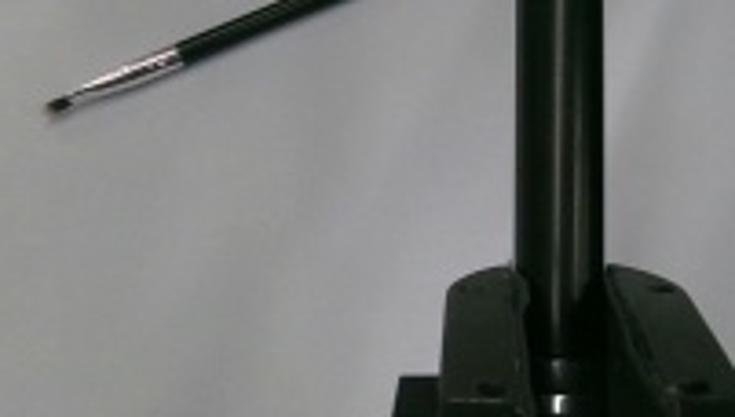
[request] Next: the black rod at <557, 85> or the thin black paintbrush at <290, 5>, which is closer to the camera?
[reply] It's the black rod.
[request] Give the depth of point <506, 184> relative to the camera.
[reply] I'd say 20.5 centimetres.
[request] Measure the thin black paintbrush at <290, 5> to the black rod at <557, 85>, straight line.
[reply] approx 15.3 centimetres
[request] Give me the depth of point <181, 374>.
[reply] About 19.2 centimetres from the camera.
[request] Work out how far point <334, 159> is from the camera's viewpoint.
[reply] 21.2 centimetres from the camera.
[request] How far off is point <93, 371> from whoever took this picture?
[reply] The camera is 19.4 centimetres from point <93, 371>.
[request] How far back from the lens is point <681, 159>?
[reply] 20.4 centimetres or so.
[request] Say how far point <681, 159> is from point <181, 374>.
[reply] Approximately 13.8 centimetres.
